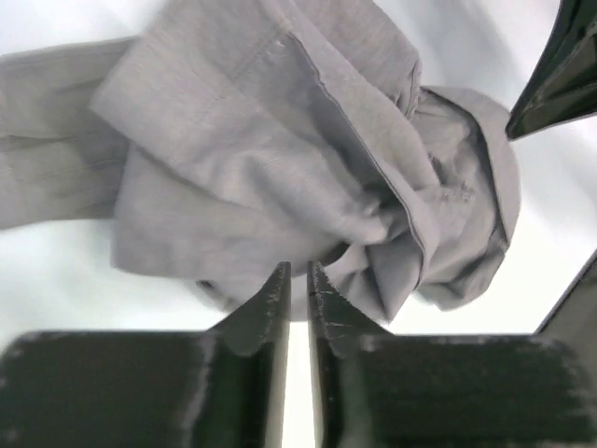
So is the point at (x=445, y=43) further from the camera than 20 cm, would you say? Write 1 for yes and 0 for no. 1
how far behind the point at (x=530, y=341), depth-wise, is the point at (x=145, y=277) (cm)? 22.8
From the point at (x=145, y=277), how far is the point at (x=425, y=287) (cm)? 23.6
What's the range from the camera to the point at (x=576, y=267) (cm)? 39.8
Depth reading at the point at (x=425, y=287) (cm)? 32.9
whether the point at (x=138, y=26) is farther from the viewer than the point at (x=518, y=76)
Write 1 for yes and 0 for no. 0
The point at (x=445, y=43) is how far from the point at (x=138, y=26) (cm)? 27.2
